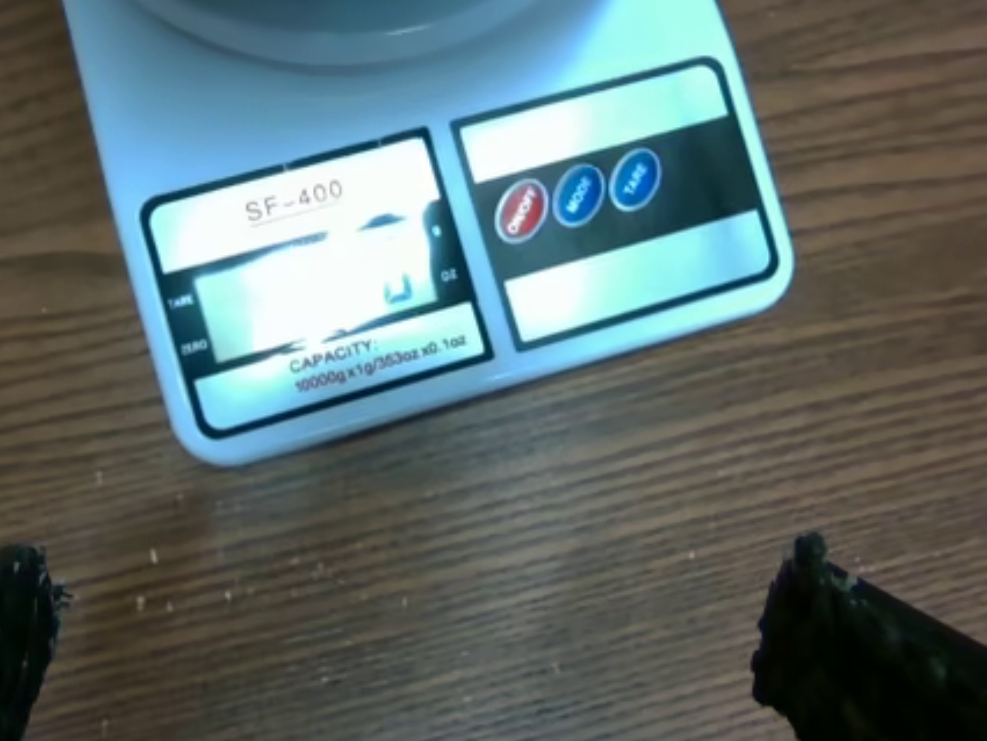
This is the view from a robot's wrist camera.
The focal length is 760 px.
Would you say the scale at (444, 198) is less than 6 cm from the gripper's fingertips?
No
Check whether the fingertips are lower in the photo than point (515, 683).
No
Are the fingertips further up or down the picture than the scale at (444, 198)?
Down
